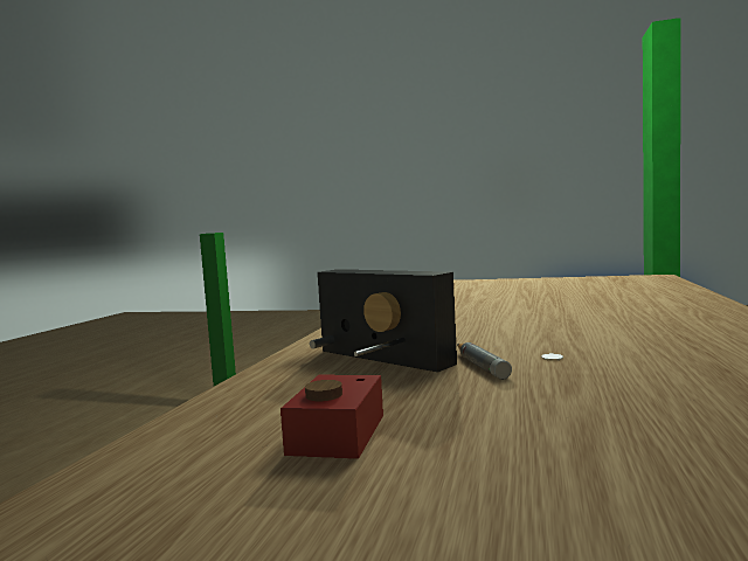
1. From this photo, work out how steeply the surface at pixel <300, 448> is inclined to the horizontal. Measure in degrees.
90 deg
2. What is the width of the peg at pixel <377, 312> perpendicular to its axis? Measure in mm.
39 mm
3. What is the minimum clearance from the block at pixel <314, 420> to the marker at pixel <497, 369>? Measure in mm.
125 mm
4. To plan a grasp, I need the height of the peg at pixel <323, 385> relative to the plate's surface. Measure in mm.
7 mm
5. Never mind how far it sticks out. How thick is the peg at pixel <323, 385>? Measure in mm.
25 mm
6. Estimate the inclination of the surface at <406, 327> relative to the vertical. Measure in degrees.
0 deg
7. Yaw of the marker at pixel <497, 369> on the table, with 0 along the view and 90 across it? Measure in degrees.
12 deg
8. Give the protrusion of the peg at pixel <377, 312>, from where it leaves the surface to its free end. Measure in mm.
13 mm
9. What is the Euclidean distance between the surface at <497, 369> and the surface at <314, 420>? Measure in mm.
204 mm
